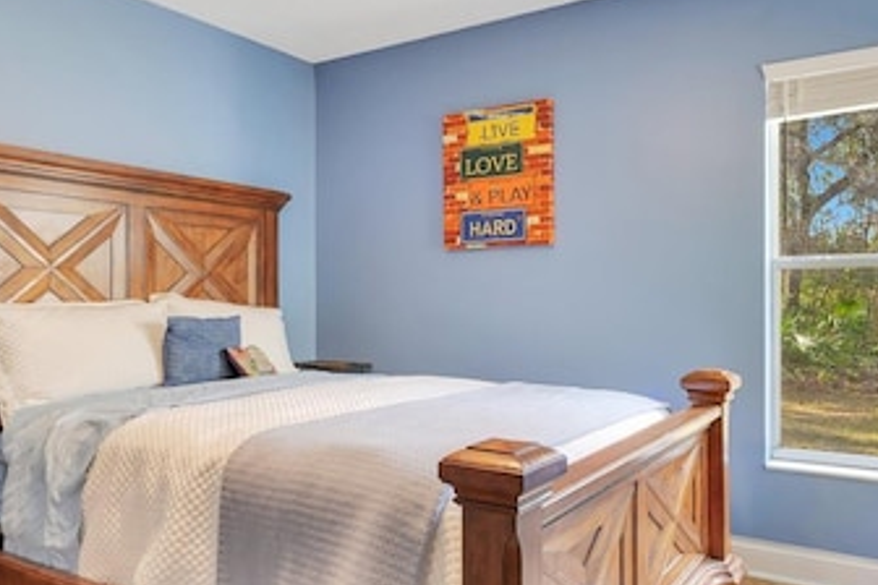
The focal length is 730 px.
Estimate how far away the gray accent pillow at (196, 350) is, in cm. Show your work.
Edges: (162, 345), (240, 345)
Actual span ≈ 33.1 cm
Apparent span = 240 − 162 = 78 px
Distance = focal length × actual span / apparent span = 730 × 33.1 / 78 = 309.8 cm
